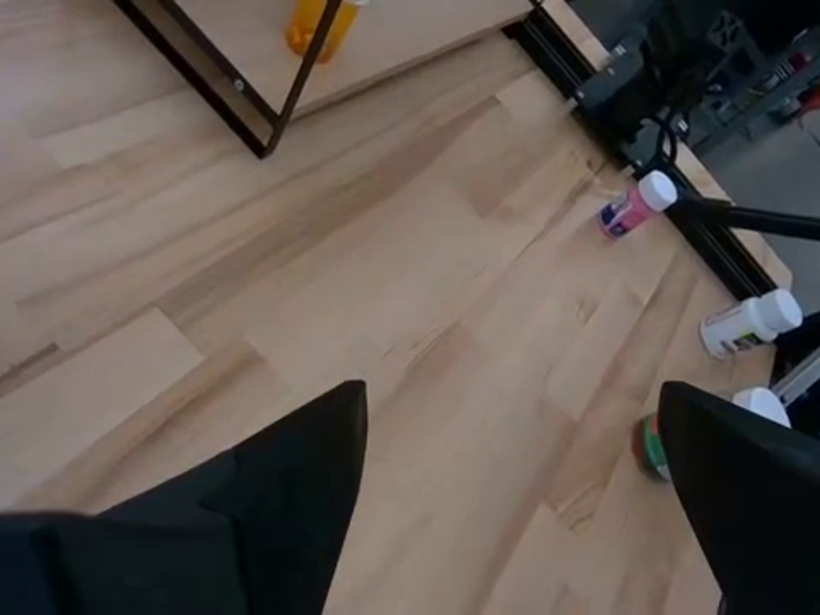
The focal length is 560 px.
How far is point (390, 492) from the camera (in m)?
0.353
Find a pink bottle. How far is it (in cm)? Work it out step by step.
Pixel: (650, 197)
Opposite edges: (603, 230), (671, 181)
Span in the image = √((671 − 603)² + (230 − 181)²) = 84 px
Physical span ≈ 8.5 cm
Depth = focal length × physical span ÷ span in the image = 560 × 8.5 ÷ 84 = 56.7 cm
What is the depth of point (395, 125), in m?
0.494
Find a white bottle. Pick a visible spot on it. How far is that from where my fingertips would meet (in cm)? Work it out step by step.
Where the fingertips would meet: at (521, 409), depth ≈ 11.0 cm
White bottle: at (745, 327), depth ≈ 59.0 cm
Forward = object depth − fingertip depth = 59.0 − 11.0 = 48.0 cm
Right of the fingertips ≈ 28.5 cm
Down from the fingertips ≈ -0.4 cm
Distance = √(forward² + right² + down²) = √(48.0² + 28.5² + (-0.4)²) = 55.8 cm
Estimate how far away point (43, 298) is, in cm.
29.0
